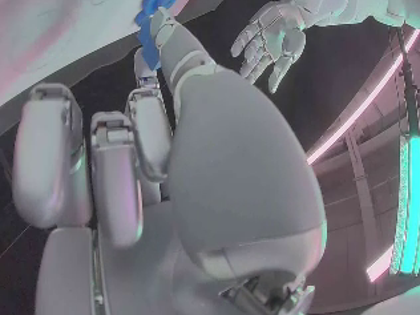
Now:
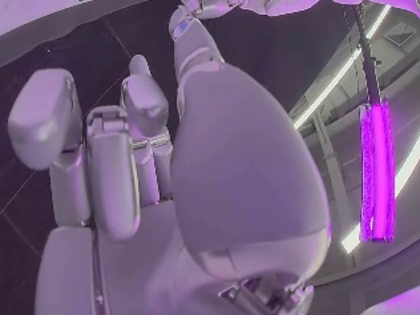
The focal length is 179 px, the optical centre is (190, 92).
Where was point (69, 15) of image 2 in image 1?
[127, 42]
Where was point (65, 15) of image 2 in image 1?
[123, 43]
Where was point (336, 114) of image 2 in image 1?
[369, 133]
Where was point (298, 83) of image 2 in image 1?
[335, 103]
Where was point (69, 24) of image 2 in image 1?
[125, 50]
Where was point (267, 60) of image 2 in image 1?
[307, 79]
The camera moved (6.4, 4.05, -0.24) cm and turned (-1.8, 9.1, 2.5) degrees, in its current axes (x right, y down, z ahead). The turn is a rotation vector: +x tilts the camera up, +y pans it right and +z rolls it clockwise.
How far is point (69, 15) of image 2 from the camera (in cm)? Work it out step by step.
In image 1: (127, 42)
Lens distortion: too large to triangulate
Depth by eye ≈ 26.9 cm
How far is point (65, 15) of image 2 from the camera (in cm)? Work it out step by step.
In image 1: (123, 43)
Lens distortion: too large to triangulate
Depth by eye ≈ 25.7 cm
